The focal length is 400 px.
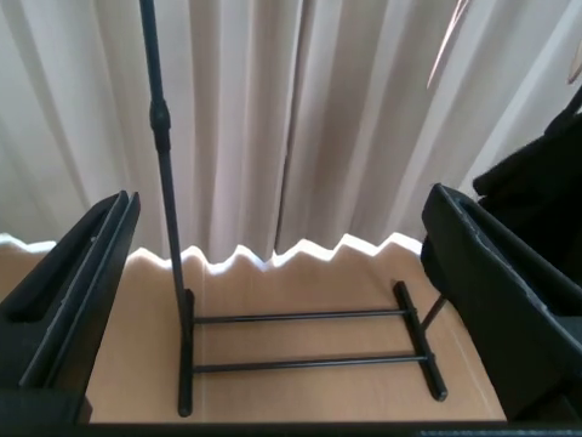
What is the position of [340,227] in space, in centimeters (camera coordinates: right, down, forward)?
(17.6, 3.2, 148.4)

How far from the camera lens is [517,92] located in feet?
3.868

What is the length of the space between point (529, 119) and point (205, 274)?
1.155 m

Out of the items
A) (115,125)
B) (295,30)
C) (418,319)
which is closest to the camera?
(295,30)

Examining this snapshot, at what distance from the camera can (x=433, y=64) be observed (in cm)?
106.9

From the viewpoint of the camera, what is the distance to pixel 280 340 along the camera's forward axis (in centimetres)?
127.7

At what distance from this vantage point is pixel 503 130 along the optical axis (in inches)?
50.67

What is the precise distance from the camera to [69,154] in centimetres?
106.9

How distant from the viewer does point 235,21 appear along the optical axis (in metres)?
0.896

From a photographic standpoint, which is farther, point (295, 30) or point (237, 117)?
point (237, 117)

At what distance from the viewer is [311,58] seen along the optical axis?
975mm

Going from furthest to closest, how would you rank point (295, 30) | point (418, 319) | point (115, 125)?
point (418, 319)
point (115, 125)
point (295, 30)

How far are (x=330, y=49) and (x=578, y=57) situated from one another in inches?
26.59

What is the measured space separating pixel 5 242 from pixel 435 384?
5.041ft

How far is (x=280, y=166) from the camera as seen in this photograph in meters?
1.177

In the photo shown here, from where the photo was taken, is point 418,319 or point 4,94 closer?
point 4,94

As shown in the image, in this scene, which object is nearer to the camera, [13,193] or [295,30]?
[295,30]

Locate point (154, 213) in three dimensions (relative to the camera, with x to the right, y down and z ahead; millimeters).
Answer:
(-453, -19, 1270)

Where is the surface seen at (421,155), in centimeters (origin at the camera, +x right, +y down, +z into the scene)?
(40.8, -19.9, 129.5)

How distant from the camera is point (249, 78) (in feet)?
3.337

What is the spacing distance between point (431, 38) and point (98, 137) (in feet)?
2.999

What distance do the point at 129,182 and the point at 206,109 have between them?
36.6 cm

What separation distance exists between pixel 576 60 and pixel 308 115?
0.726 m
